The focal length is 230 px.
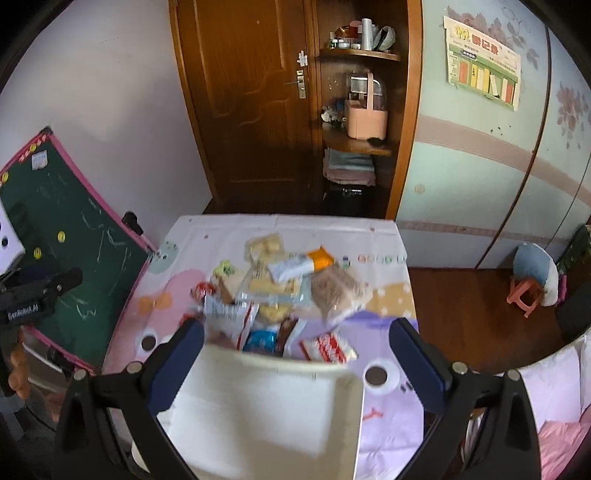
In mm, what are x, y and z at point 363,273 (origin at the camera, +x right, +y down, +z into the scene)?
(144, 42, 469)

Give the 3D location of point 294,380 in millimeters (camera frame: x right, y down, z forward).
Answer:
(-2, 209, 331)

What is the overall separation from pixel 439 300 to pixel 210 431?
128.4 centimetres

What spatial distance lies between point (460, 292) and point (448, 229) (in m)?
0.446

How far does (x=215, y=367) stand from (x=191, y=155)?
1506mm

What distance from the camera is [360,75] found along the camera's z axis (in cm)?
68.6

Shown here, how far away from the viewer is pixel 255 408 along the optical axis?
0.301 meters

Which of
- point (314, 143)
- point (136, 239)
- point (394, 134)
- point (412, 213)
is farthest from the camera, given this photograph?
point (314, 143)

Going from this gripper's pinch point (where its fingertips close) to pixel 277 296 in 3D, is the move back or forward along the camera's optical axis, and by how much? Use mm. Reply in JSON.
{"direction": "forward", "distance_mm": 260}

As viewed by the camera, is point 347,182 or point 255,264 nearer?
point 255,264

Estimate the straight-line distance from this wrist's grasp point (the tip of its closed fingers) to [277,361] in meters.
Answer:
0.200

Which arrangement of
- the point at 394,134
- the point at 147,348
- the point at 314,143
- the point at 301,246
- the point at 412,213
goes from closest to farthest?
the point at 147,348, the point at 301,246, the point at 394,134, the point at 412,213, the point at 314,143

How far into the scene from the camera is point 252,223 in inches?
23.64

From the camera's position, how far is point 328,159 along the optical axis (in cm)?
119.6

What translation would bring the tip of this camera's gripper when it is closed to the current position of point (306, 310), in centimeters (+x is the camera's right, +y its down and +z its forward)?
(1.9, 7.1, 29.4)

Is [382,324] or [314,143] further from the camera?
[314,143]

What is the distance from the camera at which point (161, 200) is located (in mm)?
1153

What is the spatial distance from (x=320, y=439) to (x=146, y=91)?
5.088 ft

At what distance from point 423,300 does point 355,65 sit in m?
1.408

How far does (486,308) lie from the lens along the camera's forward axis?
1.020m

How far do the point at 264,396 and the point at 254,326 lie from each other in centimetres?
13.0

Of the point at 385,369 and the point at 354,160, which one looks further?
the point at 354,160

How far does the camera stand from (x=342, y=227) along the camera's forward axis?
22.43 inches

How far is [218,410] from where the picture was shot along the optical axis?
29.6cm

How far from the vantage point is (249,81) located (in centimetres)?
107.4

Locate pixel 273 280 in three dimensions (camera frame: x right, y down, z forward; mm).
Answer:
(-41, 48, 409)

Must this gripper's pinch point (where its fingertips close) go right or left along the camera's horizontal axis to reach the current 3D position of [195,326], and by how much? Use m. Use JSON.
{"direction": "left", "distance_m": 0.052}
